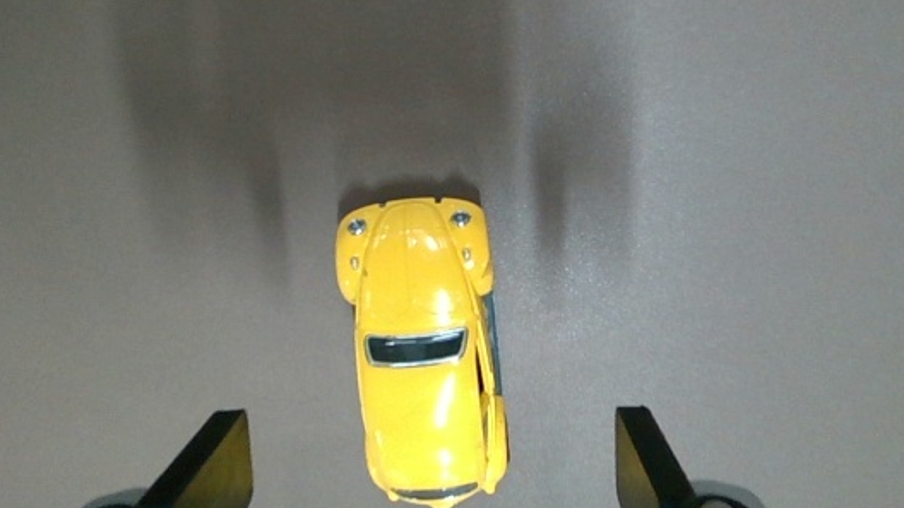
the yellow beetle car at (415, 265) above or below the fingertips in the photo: above
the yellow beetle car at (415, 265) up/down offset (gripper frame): up: 3 centimetres
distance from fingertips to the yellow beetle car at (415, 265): 4 centimetres
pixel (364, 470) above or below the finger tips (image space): below
